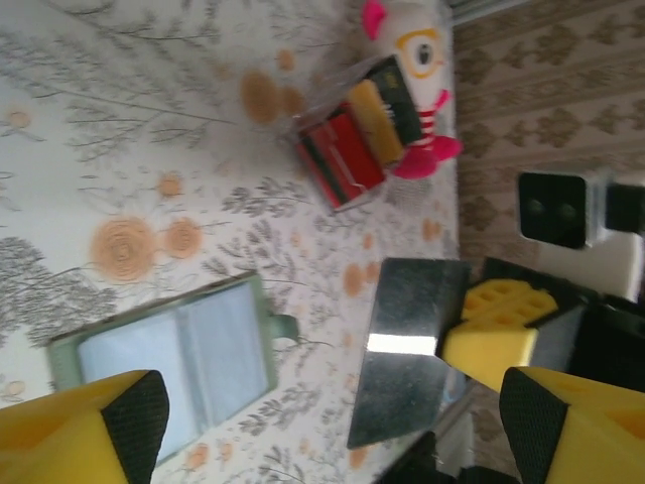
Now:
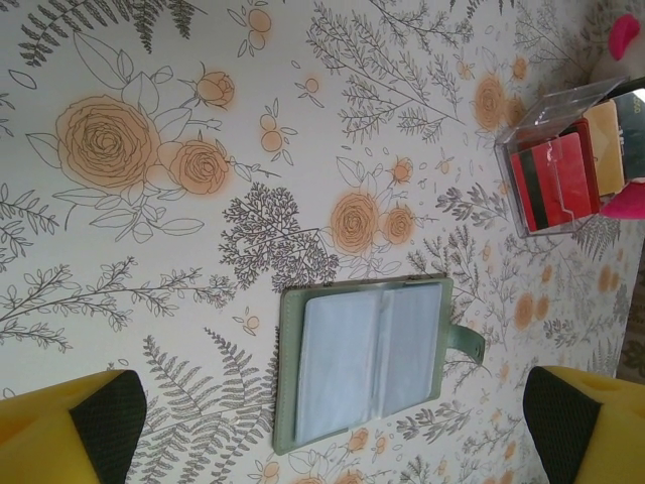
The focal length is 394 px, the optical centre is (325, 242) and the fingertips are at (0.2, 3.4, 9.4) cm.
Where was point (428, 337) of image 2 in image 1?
[247, 335]
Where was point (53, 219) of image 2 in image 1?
out of view
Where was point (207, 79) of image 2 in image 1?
out of view
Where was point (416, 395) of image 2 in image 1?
[251, 393]
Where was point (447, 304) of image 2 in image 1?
[262, 298]
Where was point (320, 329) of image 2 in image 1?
[108, 368]
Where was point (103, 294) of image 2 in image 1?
out of view
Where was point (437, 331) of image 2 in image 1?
[257, 326]
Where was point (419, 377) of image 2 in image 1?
[248, 375]
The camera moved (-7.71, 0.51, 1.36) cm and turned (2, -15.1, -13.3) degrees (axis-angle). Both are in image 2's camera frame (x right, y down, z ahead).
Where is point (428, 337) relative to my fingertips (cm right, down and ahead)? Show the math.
Same point in image 1: (247, 335)
Lens distortion: small
Corrected for the turn = (247, 335) rotated by (-2, 15.1, 13.3) degrees = (330, 339)
Disparity in x = 330 - 428 = -98 px
Pixels from centre = 330 - 325 = 5 px
Depth = (focal length * move right - pixels from centre * move ahead) / disparity = (394 * (-7.71) - 5 * 1.36) / (-98) = (-3037.74 - 6.8) / (-98) = -3044.54 / (-98) = 31.1 cm
Right of the camera = (x - centre x) * depth / focal length = (428 - 325) * 31.1 / 394 = 8.1 cm
Down from the camera = (y - centre y) * depth / focal length = (337 - 242) * 31.1 / 394 = 7.5 cm
Offset = (right, down, depth) - fingertips = (8.1, 7.5, 31.1) - (0.2, 3.4, 9.4) = (7.9, 4.1, 21.7) cm
Would the fingertips close on that exact spot? no
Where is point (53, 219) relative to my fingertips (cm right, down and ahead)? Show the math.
Same point in image 1: out of view, so can't triangulate
Depth ~ 16.2 cm
Right of the camera = (x - centre x) * depth / focal length = (53 - 325) * 16.2 / 394 = -11.2 cm
Down from the camera = (y - centre y) * depth / focal length = (219 - 242) * 16.2 / 394 = -0.9 cm
Offset = (right, down, depth) - fingertips = (-11.2, -0.9, 16.2) - (0.2, 3.4, 9.4) = (-11.4, -4.3, 6.8) cm
Would the fingertips close on that exact spot? no
